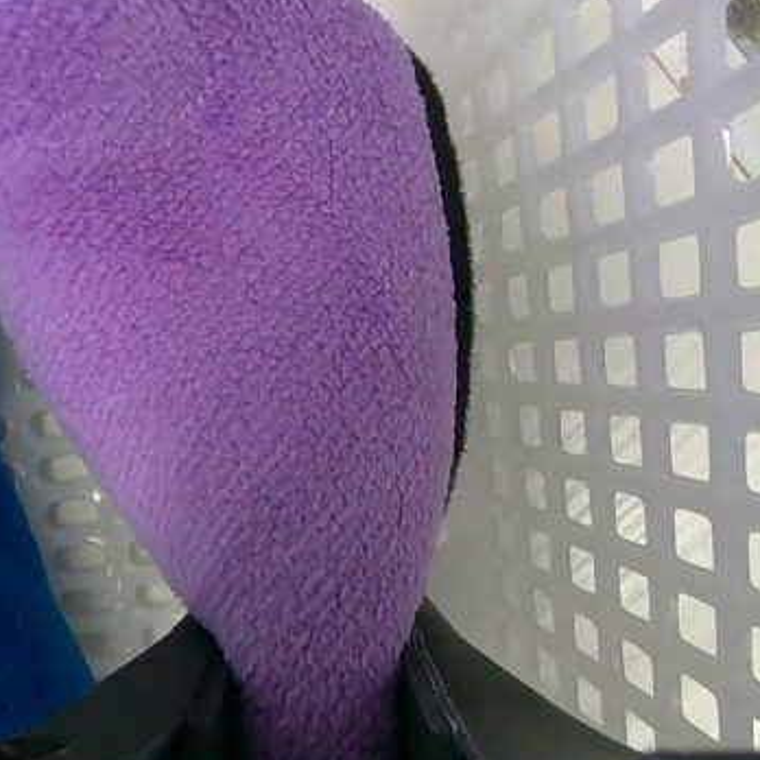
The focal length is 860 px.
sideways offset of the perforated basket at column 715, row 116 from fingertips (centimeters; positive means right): 4.4
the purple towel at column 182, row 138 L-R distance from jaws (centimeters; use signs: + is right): -1.3
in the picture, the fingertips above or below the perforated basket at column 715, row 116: below
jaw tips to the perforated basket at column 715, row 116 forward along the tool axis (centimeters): 0.9
